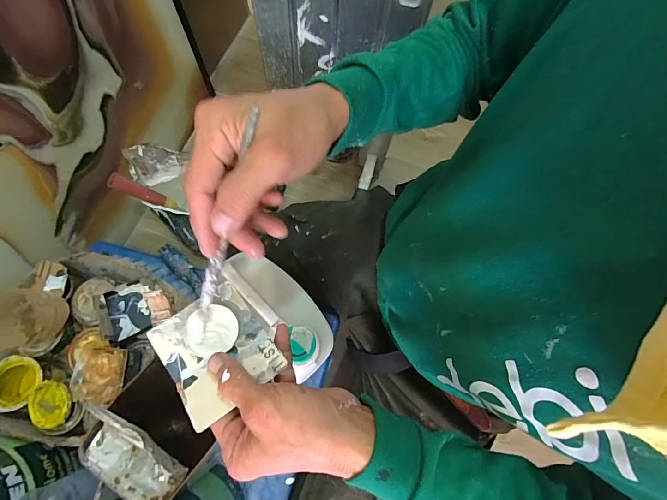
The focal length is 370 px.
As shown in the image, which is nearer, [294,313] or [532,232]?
[532,232]

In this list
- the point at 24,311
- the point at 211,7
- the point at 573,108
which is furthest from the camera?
the point at 211,7

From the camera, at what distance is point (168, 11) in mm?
684

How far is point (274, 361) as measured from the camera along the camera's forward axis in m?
0.281

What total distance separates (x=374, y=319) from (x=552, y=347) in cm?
29.9

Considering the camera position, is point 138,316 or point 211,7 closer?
point 138,316

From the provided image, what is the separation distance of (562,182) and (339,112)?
0.144 meters

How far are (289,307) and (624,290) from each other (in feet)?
1.116

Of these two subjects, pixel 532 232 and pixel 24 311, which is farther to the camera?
pixel 24 311

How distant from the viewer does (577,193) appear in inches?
8.33

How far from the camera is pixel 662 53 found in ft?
0.538

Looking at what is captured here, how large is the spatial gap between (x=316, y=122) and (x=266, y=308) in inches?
9.68

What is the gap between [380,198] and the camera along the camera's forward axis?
613mm

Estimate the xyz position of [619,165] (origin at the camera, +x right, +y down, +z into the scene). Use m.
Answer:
(0.144, -0.043, 0.187)

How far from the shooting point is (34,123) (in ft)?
1.688

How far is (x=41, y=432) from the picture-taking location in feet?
1.595

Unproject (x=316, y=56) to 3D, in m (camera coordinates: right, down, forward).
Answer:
(-0.027, -0.315, 0.606)

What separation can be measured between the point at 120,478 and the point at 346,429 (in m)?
0.269

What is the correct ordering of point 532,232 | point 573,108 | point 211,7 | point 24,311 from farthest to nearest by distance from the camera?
point 211,7
point 24,311
point 532,232
point 573,108

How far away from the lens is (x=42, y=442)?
0.475m

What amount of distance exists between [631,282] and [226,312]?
0.266 metres

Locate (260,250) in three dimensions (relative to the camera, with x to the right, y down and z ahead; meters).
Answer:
(-0.051, 0.000, 0.258)

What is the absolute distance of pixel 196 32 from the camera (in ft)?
3.489
